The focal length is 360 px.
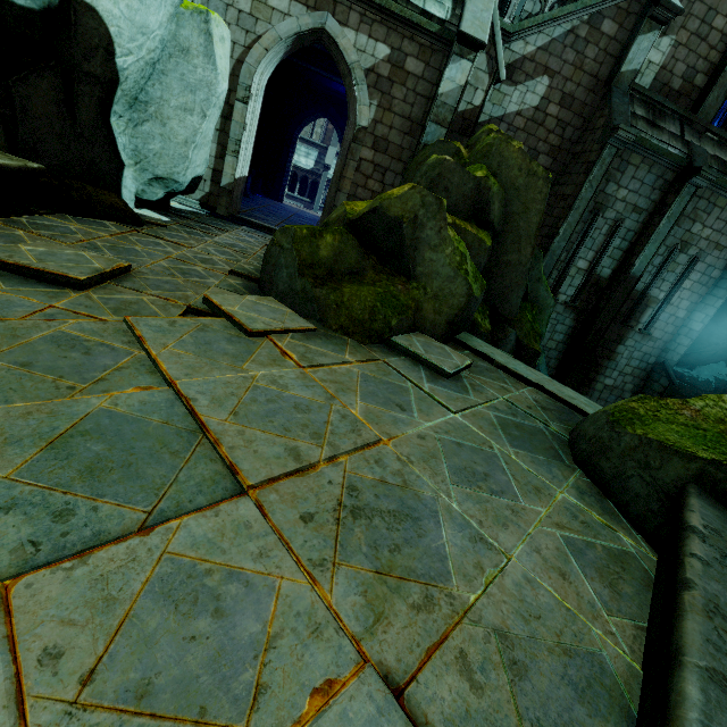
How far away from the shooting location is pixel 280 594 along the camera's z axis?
1.72 m

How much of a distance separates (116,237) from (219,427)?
5117 mm

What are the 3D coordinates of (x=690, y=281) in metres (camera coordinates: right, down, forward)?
(11.95, -3.01, 13.30)

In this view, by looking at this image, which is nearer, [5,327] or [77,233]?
[5,327]

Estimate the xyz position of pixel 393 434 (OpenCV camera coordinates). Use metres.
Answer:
(0.27, 0.64, 3.28)

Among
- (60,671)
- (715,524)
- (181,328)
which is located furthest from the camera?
(181,328)

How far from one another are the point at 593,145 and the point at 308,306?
447 inches

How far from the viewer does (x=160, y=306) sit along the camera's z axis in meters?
4.20

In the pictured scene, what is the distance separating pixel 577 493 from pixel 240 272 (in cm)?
571

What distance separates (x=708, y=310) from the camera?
13.6 meters

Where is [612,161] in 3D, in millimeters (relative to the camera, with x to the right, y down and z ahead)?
(7417, -5998, 10812)

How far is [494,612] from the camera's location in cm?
198

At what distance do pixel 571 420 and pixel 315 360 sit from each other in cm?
374

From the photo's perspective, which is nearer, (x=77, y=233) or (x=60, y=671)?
(x=60, y=671)

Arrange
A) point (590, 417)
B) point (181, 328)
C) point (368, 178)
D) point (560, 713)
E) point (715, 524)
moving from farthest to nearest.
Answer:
1. point (368, 178)
2. point (590, 417)
3. point (181, 328)
4. point (715, 524)
5. point (560, 713)

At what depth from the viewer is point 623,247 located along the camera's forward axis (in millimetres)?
12555

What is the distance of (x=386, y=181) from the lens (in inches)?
423

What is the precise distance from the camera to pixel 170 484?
6.77 ft

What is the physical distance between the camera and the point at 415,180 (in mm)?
7977

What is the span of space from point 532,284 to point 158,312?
9.34 metres

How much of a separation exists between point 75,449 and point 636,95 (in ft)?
52.8

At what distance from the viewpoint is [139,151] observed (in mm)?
7371

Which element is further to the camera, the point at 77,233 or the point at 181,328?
the point at 77,233
